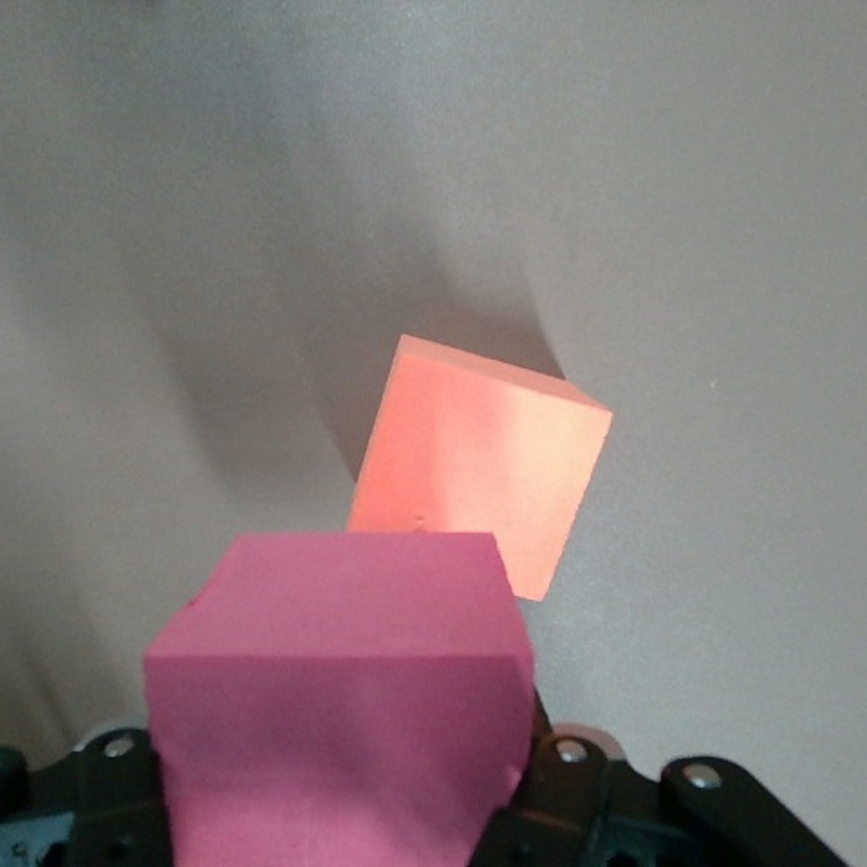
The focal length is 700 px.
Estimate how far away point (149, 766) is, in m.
0.11
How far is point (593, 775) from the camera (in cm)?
10.8
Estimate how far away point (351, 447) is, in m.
0.26
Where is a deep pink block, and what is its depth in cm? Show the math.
Pixel: (340, 694)
Opposite edges: (147, 699), (533, 699)
Span in the image = 533 - 147 = 386 px
True span ≈ 6.0 cm
Depth = focal length * true span / span in the image = 700 * 6.0 / 386 = 10.9 cm
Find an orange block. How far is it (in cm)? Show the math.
Pixel: (484, 447)
Opposite edges: (375, 425), (580, 502)
Span in the image = sqrt((580 - 375)^2 + (502 - 425)^2) = 219 px
True span ≈ 6.2 cm
Depth = focal length * true span / span in the image = 700 * 6.2 / 219 = 19.8 cm
